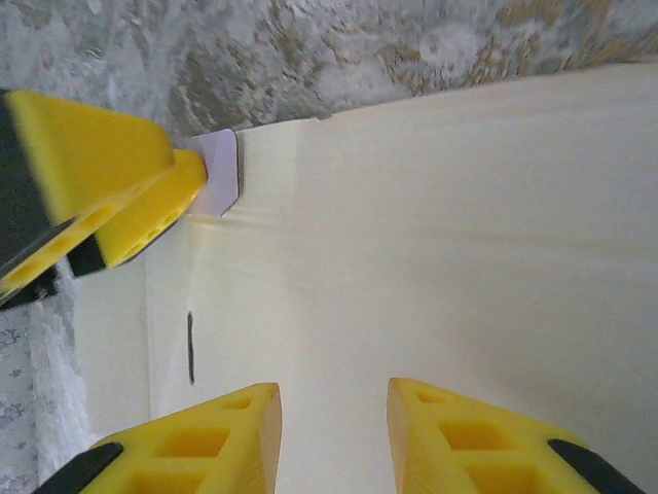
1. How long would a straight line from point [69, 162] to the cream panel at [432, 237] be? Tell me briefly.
roughly 99 millimeters
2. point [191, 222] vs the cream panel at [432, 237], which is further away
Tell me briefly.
point [191, 222]
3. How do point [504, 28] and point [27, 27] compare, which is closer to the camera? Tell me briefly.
Point [504, 28], it seems.
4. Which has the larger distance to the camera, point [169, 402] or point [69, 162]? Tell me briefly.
Point [169, 402] is further.
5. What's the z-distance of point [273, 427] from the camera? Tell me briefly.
Around 86 millimeters.
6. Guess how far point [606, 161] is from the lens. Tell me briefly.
82 millimeters.
